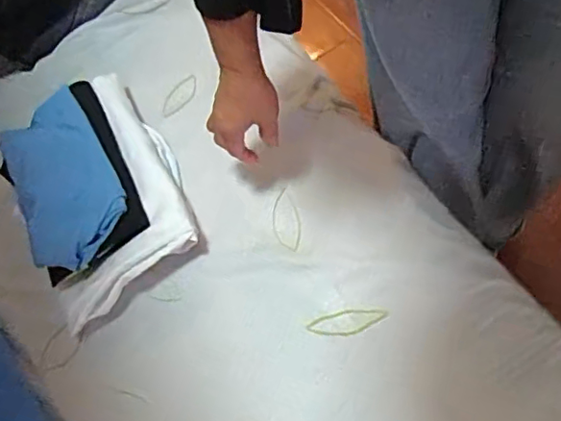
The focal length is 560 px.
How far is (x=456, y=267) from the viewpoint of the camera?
1.850ft

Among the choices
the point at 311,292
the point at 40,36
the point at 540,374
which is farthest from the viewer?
the point at 40,36

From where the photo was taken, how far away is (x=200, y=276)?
646 mm

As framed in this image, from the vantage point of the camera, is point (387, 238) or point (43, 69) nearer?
point (387, 238)

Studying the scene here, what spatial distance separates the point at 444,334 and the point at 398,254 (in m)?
0.096

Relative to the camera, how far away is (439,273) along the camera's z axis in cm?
57.0

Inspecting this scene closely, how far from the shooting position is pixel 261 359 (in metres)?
0.595

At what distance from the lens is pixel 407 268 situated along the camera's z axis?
1.929 feet

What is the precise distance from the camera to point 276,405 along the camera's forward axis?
1.870 feet

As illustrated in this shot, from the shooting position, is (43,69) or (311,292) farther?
(43,69)

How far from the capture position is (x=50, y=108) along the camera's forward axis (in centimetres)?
67.8

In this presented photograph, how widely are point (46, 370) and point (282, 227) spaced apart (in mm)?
305

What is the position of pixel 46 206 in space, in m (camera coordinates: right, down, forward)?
(-0.264, -0.004, 0.634)

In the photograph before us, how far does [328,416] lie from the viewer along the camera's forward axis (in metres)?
0.554

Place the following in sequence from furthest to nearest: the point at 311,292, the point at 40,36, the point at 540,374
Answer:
the point at 40,36, the point at 311,292, the point at 540,374

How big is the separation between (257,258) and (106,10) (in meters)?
0.414

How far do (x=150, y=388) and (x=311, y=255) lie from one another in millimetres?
227

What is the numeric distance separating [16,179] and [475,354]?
53.8 centimetres

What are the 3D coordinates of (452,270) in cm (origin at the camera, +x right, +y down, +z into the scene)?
(17.3, 6.1, 56.5)

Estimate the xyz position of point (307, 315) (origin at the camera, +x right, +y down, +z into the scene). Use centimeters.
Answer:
(2.9, 11.3, 59.9)

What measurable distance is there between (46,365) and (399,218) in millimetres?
421

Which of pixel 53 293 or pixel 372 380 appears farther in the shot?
pixel 53 293

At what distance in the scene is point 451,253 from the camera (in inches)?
22.53
